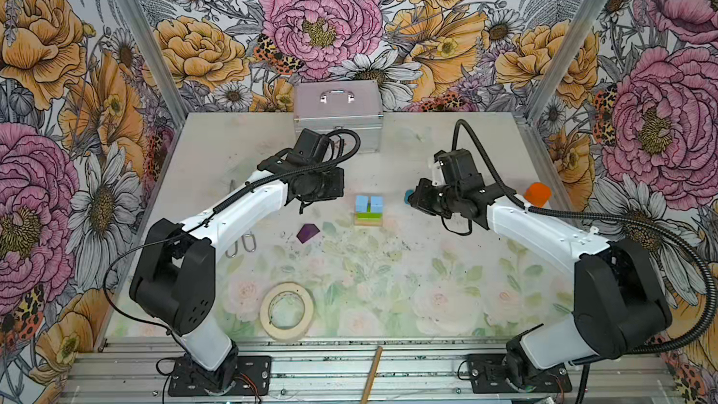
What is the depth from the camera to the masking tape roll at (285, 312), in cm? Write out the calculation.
Real size ≈ 12.6 cm
Opposite edges: (265, 291), (305, 332)
Size in the image = √((305 - 265)² + (332 - 291)²) = 57 px
Focal length ≈ 370 px
Depth = focal length · real size / size in the image = 370 · 12.6 / 57 = 81.8 cm
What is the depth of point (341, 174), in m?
0.787
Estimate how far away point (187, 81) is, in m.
1.154
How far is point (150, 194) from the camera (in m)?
1.074
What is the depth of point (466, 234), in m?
0.735
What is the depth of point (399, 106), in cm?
126.3
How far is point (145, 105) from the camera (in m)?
1.044
